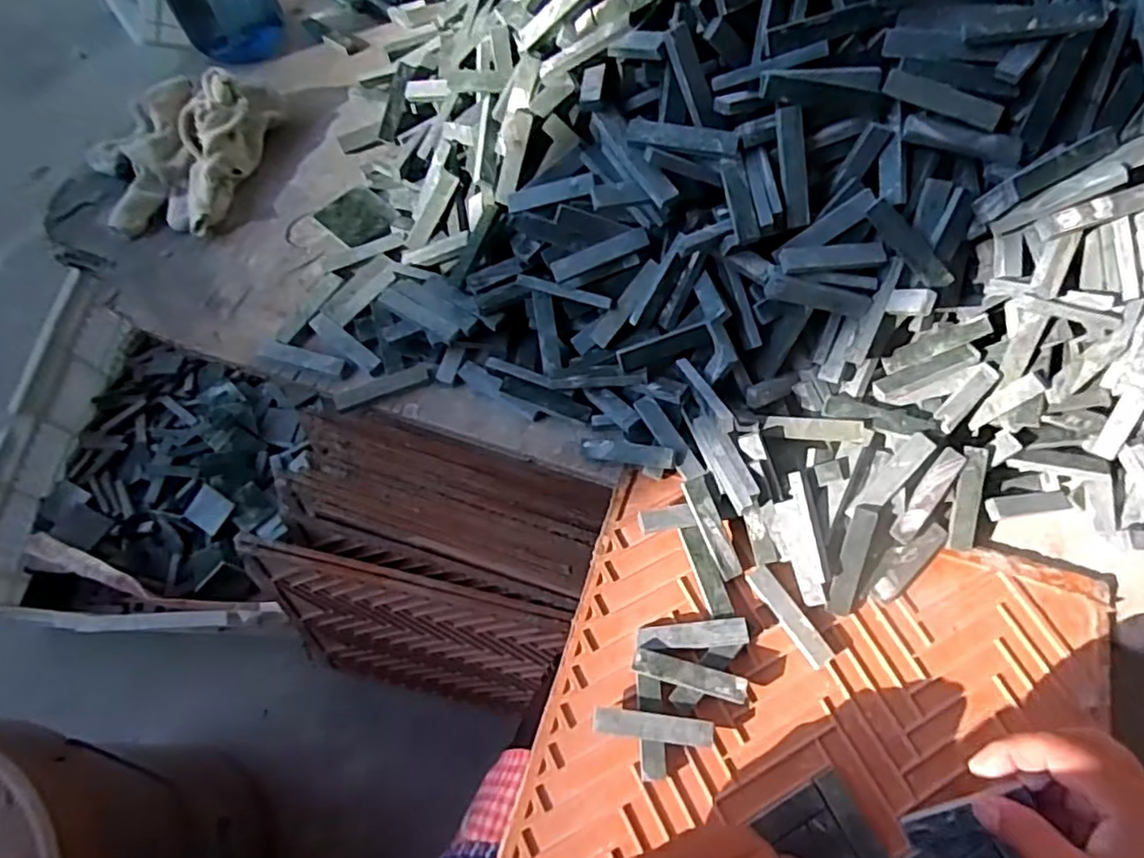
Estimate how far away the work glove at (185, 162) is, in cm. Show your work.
Endpoints: (228, 71), (121, 235)
Real size: about 14.7 cm
Size in the image = sqrt((228 - 121)^2 + (235 - 71)^2) = 196 px
Focal length: about 660 px
Depth = focal length * real size / size in the image = 660 * 14.7 / 196 = 49.5 cm
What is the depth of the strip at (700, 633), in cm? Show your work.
Endpoints: (636, 641), (748, 631)
Real size: about 6.3 cm
Size in the image = sqrt((748 - 636)^2 + (641 - 631)^2) = 112 px
Depth = focal length * real size / size in the image = 660 * 6.3 / 112 = 37.1 cm
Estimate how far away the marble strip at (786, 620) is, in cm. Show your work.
Endpoints: (751, 568), (827, 663)
Real size: about 7.2 cm
Size in the image = sqrt((827 - 751)^2 + (663 - 568)^2) = 122 px
Depth = focal length * real size / size in the image = 660 * 7.2 / 122 = 39.0 cm
